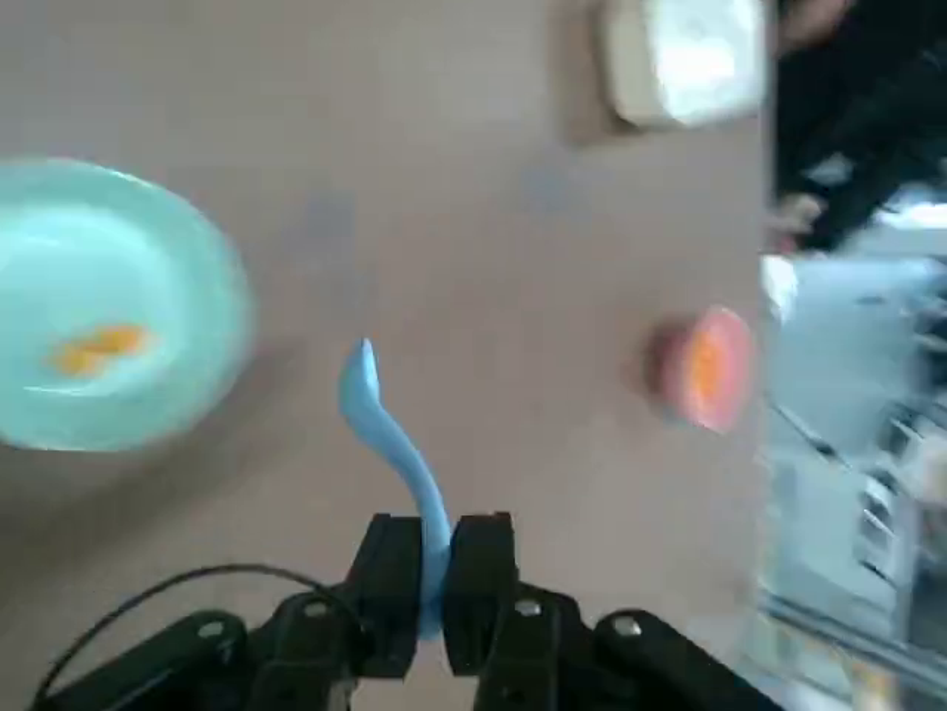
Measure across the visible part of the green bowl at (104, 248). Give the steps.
Real size ≈ 11.9 cm
Edges: (125, 175), (125, 448)
Size in the image = 448 − 175 = 273 px
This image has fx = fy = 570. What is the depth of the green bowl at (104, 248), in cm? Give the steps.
Depth = focal length × real size / size in the image = 570 × 11.9 / 273 = 24.8 cm
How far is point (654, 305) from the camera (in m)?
0.649
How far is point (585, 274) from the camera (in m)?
0.553
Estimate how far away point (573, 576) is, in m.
0.609
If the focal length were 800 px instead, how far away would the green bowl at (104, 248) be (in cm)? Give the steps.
Depth = focal length × real size / size in the image = 800 × 11.9 / 273 = 34.9 cm
